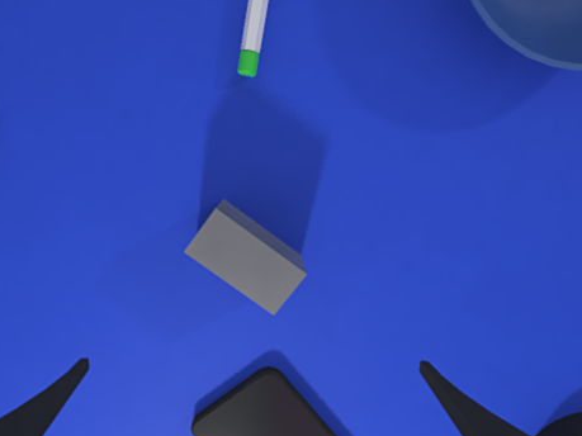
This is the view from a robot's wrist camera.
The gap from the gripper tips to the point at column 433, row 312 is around 172 mm.
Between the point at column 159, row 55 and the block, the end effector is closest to the block.
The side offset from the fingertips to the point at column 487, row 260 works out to 147 mm to the right.
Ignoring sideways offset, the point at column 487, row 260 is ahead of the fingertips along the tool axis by 120 mm.
